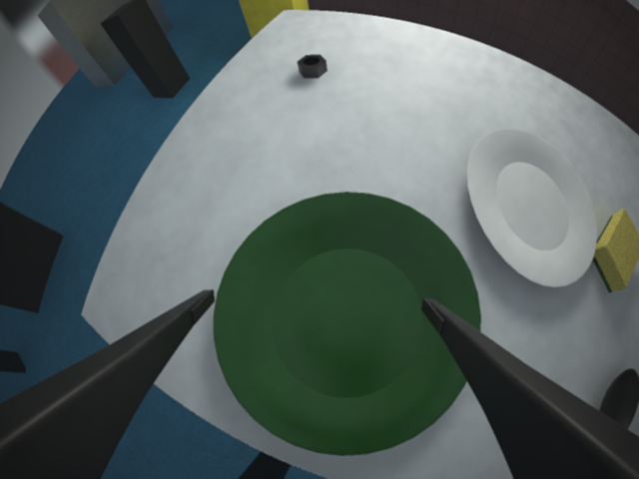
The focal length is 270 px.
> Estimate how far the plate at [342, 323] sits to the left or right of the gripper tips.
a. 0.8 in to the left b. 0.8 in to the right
b
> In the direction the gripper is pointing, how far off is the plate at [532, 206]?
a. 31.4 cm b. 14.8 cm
b
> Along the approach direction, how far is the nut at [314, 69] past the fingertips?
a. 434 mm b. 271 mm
b
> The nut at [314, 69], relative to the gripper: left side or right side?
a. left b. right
a
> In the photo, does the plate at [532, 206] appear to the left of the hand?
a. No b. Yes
a
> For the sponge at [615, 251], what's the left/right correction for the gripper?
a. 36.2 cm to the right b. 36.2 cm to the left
a
